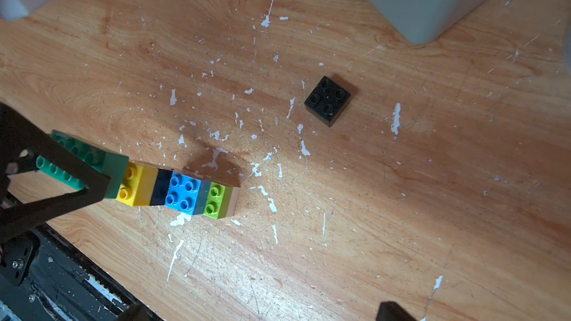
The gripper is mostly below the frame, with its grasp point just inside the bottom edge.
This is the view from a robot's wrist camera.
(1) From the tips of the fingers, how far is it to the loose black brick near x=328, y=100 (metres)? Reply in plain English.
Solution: The fingertips are 0.194 m from the loose black brick near x=328, y=100.
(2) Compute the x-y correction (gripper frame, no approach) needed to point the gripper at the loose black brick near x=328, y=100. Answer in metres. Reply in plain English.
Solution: The alignment correction needed for the loose black brick near x=328, y=100 in the tool frame is 0.061 m to the right and 0.041 m up.
